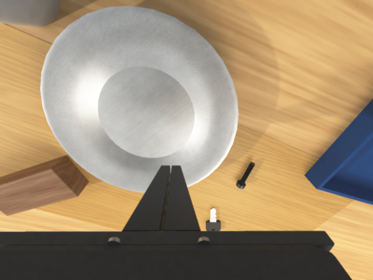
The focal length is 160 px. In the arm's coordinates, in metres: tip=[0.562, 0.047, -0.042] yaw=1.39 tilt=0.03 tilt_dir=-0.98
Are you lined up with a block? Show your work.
Block: at (40, 185)
Where the gripper would land: (175, 140)
Error right in the picture ≈ -0.130 m
Error up in the picture ≈ -0.042 m
Picture right, in the arm's axes = (cos(yaw), sin(yaw)) = (cos(1.39), sin(1.39)) = (0.180, 0.984)
Picture up, in the arm's axes = (-sin(yaw), cos(yaw)) = (-0.984, 0.180)
Move = error right * picture right + error up * picture up = -0.130 * (0.180, 0.984) + (-0.042) * (-0.984, 0.180) = (0.018, -0.135) m
Goal = tip + move = (0.562, 0.047) + (0.018, -0.135) = (0.580, -0.088) m
Distance to move = sqrt(0.018^2 + (-0.135)^2) = 0.136 m
Lined up (within 0.02 m)? 0.136 >= 0.02, so no
